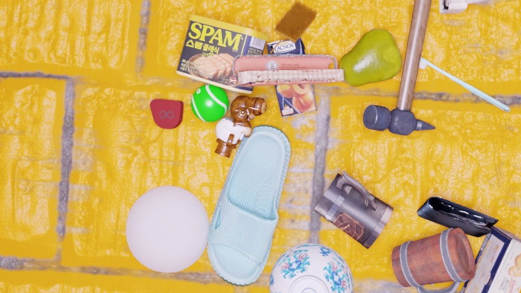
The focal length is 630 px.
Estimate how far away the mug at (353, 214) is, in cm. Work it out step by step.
Opposite edges: (326, 189), (383, 229)
True span ≈ 11.3 cm
Span in pixels = √((383 − 326)² + (229 − 189)²) = 70 px
Distance from the camera = focal length × true span / span in pixels = 630 × 11.3 / 70 = 101.7 cm
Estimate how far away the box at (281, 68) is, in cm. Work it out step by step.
Opposite edges: (232, 73), (341, 69)
True span ≈ 17.7 cm
Span in pixels = √((341 − 232)² + (73 − 69)²) = 109 px
Distance from the camera = focal length × true span / span in pixels = 630 × 17.7 / 109 = 102.3 cm
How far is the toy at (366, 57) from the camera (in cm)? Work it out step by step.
Opposite edges: (339, 67), (396, 44)
True span ≈ 10.5 cm
Span in pixels = √((396 − 339)² + (67 − 44)²) = 61 px
Distance from the camera = focal length × true span / span in pixels = 630 × 10.5 / 61 = 108.4 cm
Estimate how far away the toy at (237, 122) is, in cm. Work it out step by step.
Opposite edges: (258, 97), (219, 154)
True span ≈ 11.8 cm
Span in pixels = √((258 − 219)² + (154 − 97)²) = 69 px
Distance from the camera = focal length × true span / span in pixels = 630 × 11.8 / 69 = 107.7 cm
